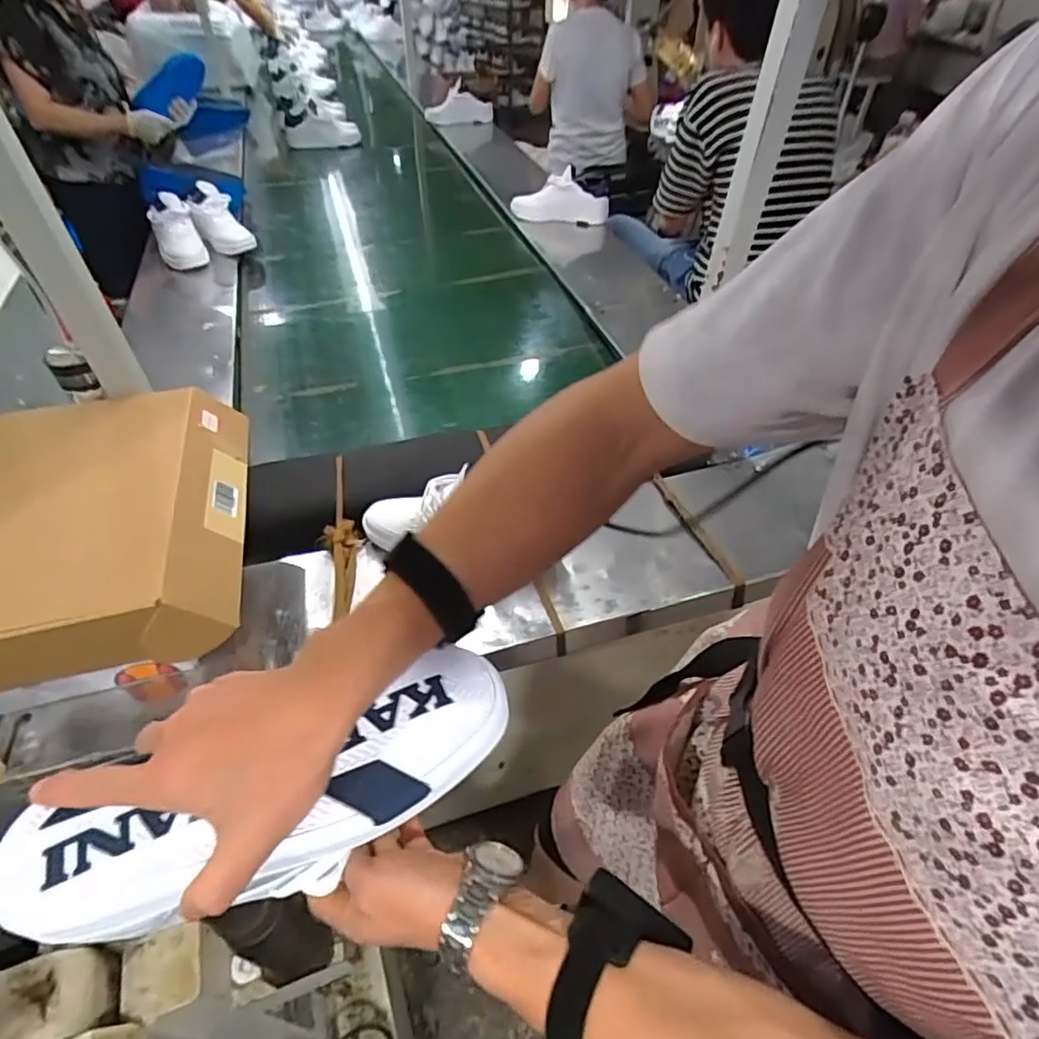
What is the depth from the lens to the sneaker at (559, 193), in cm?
170.3
